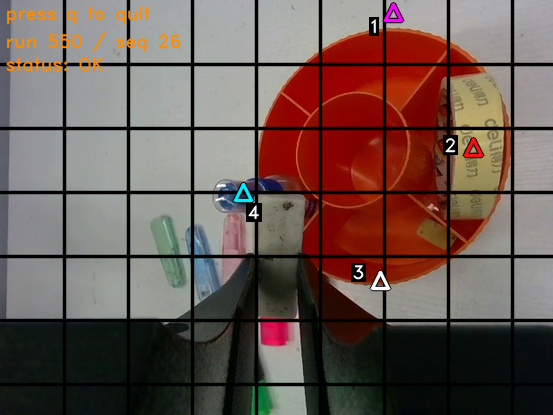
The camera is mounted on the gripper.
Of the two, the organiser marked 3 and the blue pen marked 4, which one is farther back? the organiser
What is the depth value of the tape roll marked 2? 14.1 cm
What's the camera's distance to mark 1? 29.0 cm
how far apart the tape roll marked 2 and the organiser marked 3 9.1 cm
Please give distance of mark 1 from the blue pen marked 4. 22.5 cm
